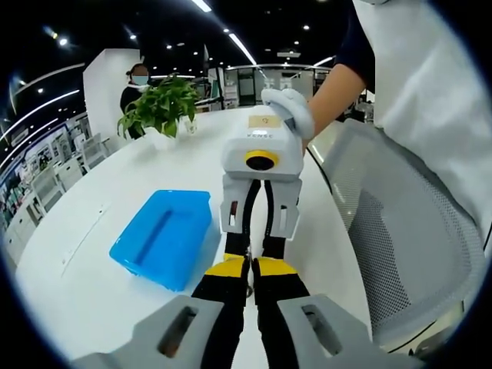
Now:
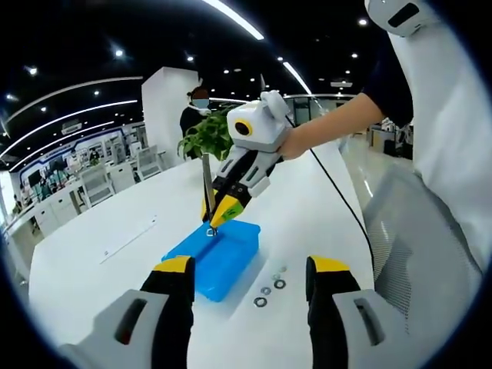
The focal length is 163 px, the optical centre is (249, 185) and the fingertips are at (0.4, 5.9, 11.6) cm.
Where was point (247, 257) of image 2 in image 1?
[201, 231]
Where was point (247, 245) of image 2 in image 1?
[198, 217]
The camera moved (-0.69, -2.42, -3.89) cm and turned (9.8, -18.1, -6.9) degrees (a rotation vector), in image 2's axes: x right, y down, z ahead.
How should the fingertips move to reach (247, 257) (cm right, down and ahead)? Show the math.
In image 1: (201, 231)
Lens distortion: small
Corrected for the turn = (201, 231) rotated by (-9.8, 18.1, 6.9) degrees = (246, 257)
Parallax in x = 246 - 247 = -1 px, too small to triangulate
Depth by eye ≈ 27.8 cm
Right of the camera ≈ -0.3 cm
Down from the camera ≈ 13.3 cm
From the fingertips = (right, down, depth) - fingertips = (-0.3, 13.3, 27.8) - (0.4, 5.9, 11.6) = (-0.7, 7.4, 16.2) cm
Is that point where the fingertips would close? no
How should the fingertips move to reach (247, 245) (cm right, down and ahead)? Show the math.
In image 1: (198, 217)
Lens distortion: small
Corrected for the turn = (198, 217) rotated by (-9.8, 18.1, 6.9) degrees = (245, 242)
Parallax in y = 242 - 245 = -3 px, too small to triangulate
Depth by eye ≈ 27.3 cm
Right of the camera ≈ -0.3 cm
Down from the camera ≈ 10.7 cm
From the fingertips = (right, down, depth) - fingertips = (-0.3, 10.7, 27.3) - (0.4, 5.9, 11.6) = (-0.7, 4.8, 15.7) cm
Is that point where the fingertips would close? no
